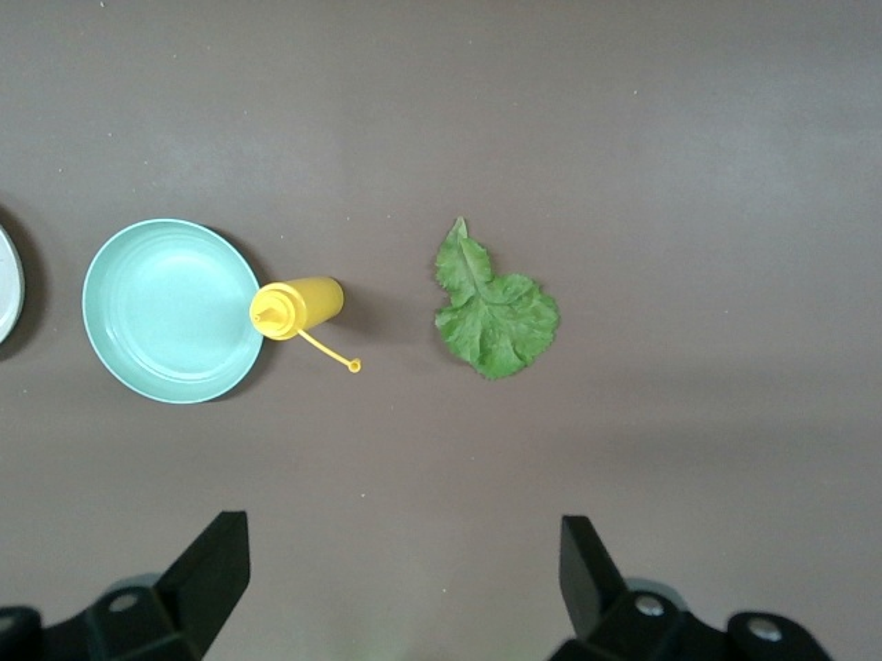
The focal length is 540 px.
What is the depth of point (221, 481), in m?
0.619
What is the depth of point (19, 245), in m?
0.584
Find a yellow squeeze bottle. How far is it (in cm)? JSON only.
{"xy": [285, 309], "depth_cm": 42.7}
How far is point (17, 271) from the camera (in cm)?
56.9
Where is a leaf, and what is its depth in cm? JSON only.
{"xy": [498, 324], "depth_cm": 56.5}
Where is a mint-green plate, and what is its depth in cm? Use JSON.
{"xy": [170, 289], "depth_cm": 57.8}
